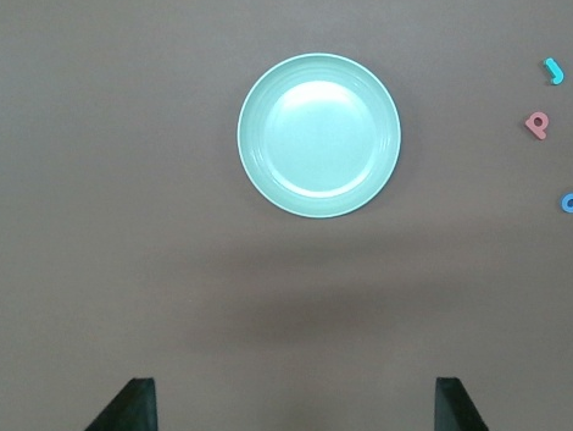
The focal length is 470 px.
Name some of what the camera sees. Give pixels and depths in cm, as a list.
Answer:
- green plate (318,134): 58.5 cm

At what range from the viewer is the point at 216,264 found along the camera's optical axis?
0.64 meters

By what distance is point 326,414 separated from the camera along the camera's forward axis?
666 millimetres

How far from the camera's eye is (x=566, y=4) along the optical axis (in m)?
0.54

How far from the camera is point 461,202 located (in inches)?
23.31

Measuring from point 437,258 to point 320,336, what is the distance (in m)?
0.19

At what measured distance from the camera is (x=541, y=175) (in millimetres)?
576

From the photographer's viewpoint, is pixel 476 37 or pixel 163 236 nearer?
pixel 476 37

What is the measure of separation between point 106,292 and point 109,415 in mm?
567

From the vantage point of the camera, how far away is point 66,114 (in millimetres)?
619

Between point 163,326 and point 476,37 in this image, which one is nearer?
point 476,37

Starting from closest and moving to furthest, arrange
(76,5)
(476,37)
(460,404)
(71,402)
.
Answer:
(460,404)
(476,37)
(76,5)
(71,402)

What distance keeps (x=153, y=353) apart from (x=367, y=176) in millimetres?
382

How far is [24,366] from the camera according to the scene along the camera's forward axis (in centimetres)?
69.3

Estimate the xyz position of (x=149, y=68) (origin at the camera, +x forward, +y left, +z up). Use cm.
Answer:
(59.8, 16.9, 18.2)

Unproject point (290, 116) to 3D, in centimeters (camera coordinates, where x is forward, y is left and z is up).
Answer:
(58.4, -0.6, 12.2)

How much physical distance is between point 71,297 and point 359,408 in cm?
42.5

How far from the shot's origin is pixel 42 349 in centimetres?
68.6
